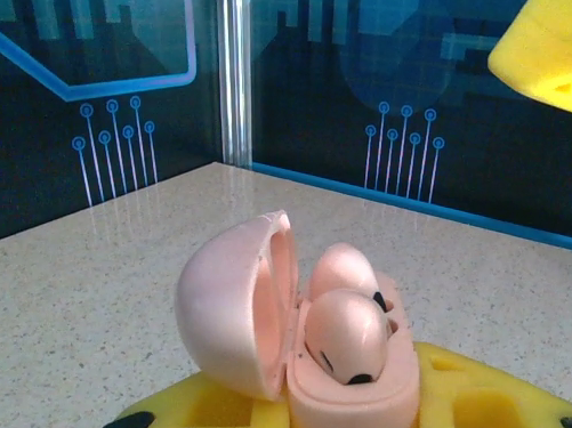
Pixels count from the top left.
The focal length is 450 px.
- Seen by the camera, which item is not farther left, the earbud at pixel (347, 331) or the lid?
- The earbud.
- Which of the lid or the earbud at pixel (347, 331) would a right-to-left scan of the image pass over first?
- The earbud.
